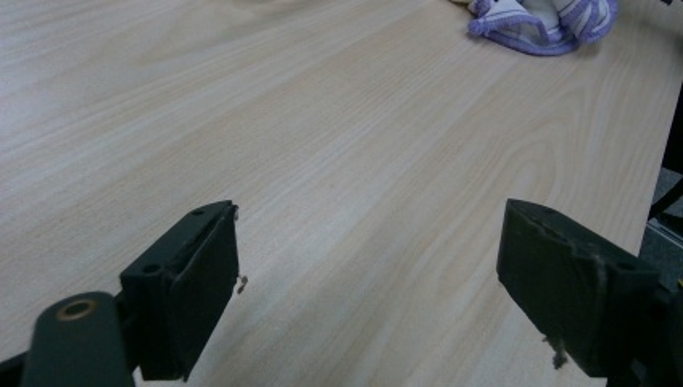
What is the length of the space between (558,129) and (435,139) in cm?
8.8

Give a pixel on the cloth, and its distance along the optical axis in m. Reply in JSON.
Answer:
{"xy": [540, 23], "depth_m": 0.245}

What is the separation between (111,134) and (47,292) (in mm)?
67

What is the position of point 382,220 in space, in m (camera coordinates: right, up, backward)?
(0.017, -0.011, -0.150)

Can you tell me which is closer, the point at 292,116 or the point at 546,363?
the point at 546,363

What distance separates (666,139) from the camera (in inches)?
9.13

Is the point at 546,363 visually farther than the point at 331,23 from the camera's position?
No

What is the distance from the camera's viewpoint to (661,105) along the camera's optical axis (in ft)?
0.840

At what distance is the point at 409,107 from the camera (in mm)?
195

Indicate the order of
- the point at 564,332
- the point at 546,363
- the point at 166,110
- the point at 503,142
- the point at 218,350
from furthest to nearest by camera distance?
the point at 503,142 → the point at 166,110 → the point at 546,363 → the point at 218,350 → the point at 564,332

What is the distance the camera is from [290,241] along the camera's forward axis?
13.5 cm

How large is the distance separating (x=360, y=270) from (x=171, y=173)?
0.277 ft

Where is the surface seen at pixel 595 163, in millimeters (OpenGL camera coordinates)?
(148, 18, -202)

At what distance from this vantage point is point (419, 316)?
0.425 feet

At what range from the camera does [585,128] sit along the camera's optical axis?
0.220m

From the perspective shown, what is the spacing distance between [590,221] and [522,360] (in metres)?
0.089

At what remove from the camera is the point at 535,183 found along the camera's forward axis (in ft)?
0.599

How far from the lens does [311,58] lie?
20.2 cm
